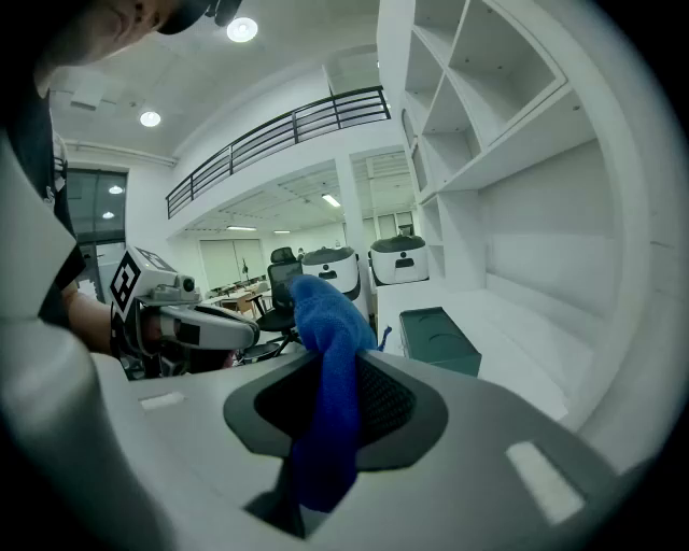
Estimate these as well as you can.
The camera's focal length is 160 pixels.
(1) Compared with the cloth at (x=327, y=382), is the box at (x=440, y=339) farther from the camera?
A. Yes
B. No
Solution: A
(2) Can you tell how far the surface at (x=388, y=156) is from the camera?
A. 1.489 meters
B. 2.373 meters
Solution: B
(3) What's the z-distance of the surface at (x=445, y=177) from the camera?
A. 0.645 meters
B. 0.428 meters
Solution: A
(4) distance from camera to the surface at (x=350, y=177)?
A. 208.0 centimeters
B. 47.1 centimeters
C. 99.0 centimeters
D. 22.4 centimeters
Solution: A
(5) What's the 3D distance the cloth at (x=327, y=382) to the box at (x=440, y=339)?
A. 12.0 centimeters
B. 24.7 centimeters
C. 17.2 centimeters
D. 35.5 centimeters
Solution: D
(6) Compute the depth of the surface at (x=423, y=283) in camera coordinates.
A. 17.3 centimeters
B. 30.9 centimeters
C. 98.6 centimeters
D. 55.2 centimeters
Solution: C
